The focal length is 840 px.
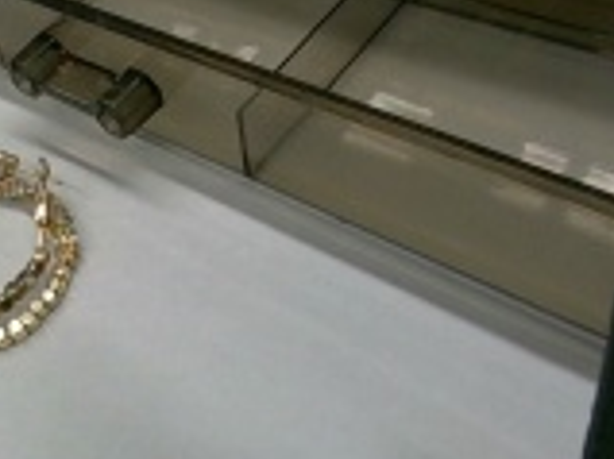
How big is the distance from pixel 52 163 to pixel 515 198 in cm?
9.4

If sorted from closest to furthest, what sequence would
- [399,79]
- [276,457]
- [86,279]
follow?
[276,457] → [86,279] → [399,79]

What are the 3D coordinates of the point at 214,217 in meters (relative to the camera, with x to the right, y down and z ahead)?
(-0.018, -0.002, 0.162)

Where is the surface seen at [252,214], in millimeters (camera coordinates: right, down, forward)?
(-11, -3, 163)

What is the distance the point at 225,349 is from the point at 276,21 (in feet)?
0.294

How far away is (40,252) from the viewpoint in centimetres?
15.3

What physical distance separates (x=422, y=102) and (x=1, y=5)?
0.294 feet

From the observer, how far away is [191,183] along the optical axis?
0.168 meters

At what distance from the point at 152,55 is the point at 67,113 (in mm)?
40

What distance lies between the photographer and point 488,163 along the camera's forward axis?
4.95 inches

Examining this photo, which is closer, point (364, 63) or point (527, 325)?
point (527, 325)

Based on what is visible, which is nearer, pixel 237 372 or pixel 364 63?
pixel 237 372

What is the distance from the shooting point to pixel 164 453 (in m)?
0.131

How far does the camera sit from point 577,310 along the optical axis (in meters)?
0.142

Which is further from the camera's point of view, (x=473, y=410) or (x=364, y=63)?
(x=364, y=63)

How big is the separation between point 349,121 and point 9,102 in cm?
9.1

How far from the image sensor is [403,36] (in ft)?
0.633

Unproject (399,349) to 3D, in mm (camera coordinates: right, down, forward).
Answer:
(14, 19, 143)

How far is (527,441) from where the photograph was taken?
0.133m

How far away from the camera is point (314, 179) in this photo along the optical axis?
6.09 inches

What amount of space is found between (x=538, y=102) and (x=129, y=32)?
8.0 cm

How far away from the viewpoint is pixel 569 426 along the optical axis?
0.440 ft

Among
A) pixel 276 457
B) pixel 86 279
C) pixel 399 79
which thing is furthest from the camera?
pixel 399 79
